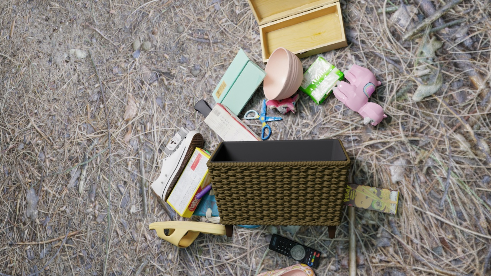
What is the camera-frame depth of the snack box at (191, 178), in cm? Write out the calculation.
Edges: (209, 154), (177, 212)
Real span across the view ≈ 20.8 cm
Span in the image = √((209 − 177)² + (212 − 154)²) = 66 px
Focal length ≈ 350 px
Distance from the camera = focal length × real span / span in the image = 350 × 20.8 / 66 = 110.3 cm
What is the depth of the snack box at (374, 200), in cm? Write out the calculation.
Edges: (344, 194), (397, 202)
Real span across the view ≈ 13.9 cm
Span in the image = √((397 − 344)² + (202 − 194)²) = 54 px
Distance from the camera = focal length × real span / span in the image = 350 × 13.9 / 54 = 90.1 cm
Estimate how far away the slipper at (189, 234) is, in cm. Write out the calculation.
Edges: (149, 228), (225, 228)
Real span across the view ≈ 23.2 cm
Span in the image = 225 − 149 = 76 px
Distance from the camera = focal length × real span / span in the image = 350 × 23.2 / 76 = 106.8 cm
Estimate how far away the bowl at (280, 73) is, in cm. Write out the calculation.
Edges: (283, 47), (283, 99)
Real span across the view ≈ 14.9 cm
Span in the image = 99 − 47 = 52 px
Distance from the camera = focal length × real span / span in the image = 350 × 14.9 / 52 = 100.3 cm
